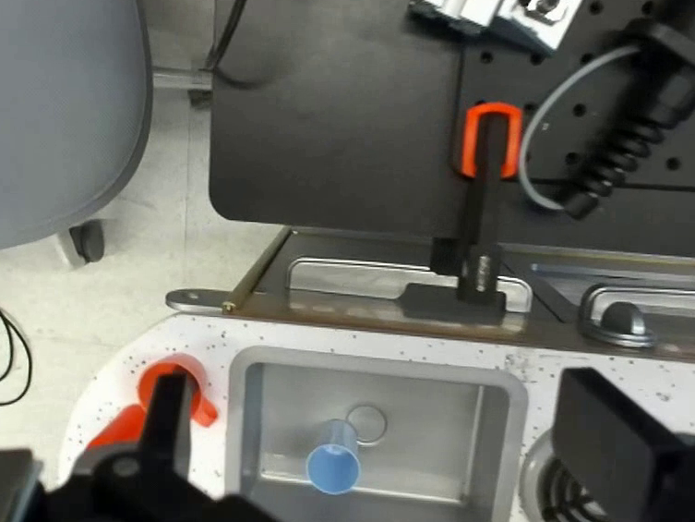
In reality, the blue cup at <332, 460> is 5 cm wide.
